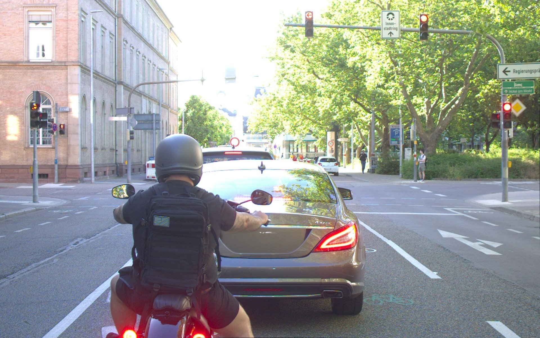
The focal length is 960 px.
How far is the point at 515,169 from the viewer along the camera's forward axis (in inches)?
1982

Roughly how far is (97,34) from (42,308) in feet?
142

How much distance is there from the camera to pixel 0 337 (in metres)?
8.12

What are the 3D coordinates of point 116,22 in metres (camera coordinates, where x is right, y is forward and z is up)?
(-9.04, 57.45, 8.45)

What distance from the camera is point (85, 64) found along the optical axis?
1900 inches

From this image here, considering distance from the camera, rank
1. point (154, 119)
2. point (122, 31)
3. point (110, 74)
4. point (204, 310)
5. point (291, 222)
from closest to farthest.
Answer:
point (204, 310) → point (291, 222) → point (110, 74) → point (122, 31) → point (154, 119)

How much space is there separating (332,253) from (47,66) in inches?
1667

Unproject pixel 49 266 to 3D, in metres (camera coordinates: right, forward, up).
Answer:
(-3.04, 13.38, -1.39)

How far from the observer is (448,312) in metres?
9.31

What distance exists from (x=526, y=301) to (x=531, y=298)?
1.10 ft

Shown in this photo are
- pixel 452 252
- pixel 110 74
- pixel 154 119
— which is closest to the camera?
pixel 452 252

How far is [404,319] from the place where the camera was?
347 inches

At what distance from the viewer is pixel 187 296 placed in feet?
15.6

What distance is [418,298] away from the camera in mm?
10178

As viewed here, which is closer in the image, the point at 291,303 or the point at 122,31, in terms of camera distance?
the point at 291,303

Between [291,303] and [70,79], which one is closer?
[291,303]

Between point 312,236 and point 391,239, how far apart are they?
9254 millimetres

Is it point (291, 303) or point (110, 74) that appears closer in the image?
point (291, 303)

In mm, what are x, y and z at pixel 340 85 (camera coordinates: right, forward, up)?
(5310, 71012, 5856)

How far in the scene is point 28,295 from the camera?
1047 cm

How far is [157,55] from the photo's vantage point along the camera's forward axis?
7509cm

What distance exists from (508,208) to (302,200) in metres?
19.6

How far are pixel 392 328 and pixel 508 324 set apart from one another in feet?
3.80
